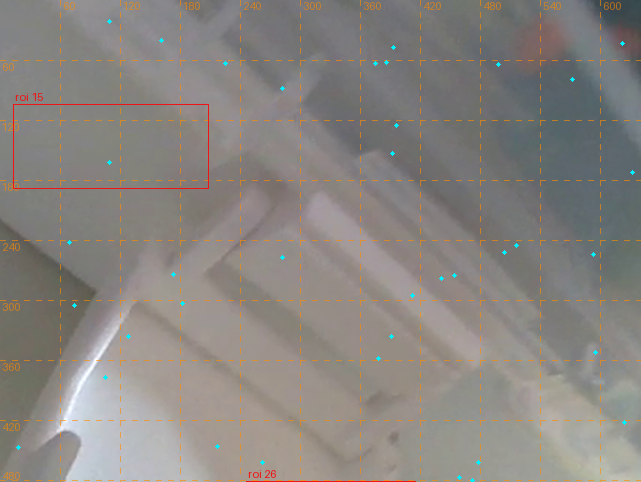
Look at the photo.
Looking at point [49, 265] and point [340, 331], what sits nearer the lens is point [340, 331].
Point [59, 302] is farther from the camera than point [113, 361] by 4.6 cm.
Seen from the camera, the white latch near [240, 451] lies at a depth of 9.5 cm.
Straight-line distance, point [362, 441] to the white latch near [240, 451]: 2.0 cm.
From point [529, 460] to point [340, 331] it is 4.9 cm.
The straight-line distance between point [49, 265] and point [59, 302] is 0.7 cm.
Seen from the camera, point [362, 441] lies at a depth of 10.7 cm.
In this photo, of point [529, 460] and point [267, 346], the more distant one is point [529, 460].
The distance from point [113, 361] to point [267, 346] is 2.1 cm.
